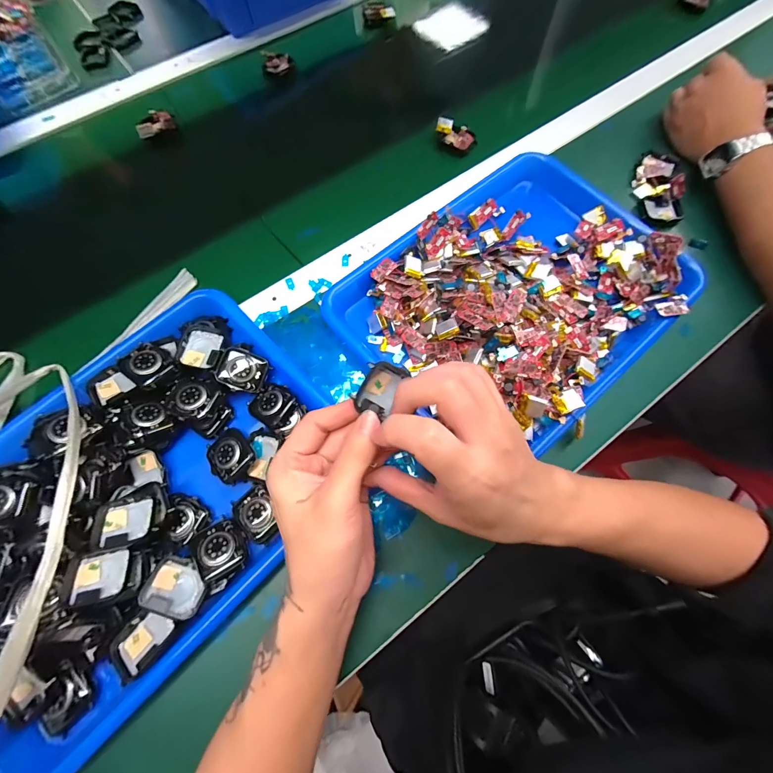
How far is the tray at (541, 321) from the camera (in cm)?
34.2
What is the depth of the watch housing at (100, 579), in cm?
25.3
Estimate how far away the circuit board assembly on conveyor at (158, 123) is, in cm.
46.1
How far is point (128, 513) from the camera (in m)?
0.27
